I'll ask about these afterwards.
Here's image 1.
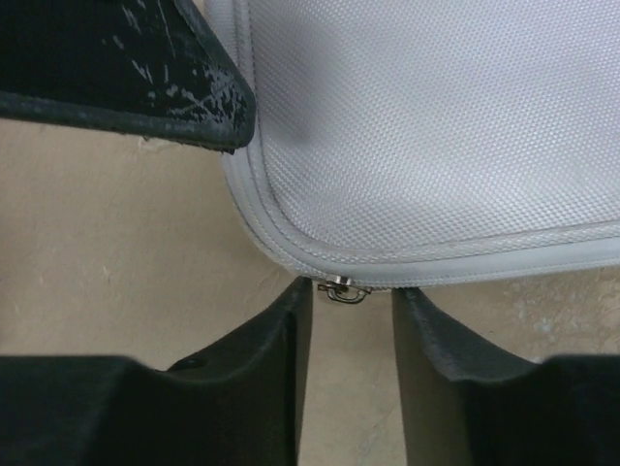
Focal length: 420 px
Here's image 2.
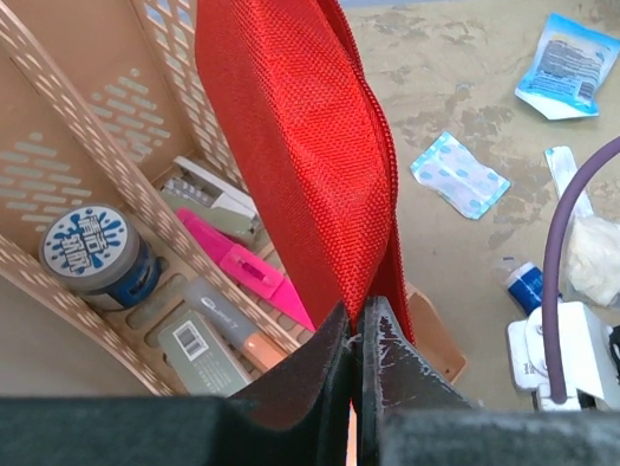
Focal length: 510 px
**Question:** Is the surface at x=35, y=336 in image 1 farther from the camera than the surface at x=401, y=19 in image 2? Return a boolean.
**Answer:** False

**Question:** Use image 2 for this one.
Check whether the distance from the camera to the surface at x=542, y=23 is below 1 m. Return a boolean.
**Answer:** True

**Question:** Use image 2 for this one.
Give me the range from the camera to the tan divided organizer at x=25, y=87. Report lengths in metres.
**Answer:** About 0.343 m

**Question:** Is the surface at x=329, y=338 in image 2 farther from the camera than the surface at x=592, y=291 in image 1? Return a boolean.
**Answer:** False

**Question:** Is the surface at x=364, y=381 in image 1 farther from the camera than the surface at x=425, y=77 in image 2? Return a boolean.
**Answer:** False

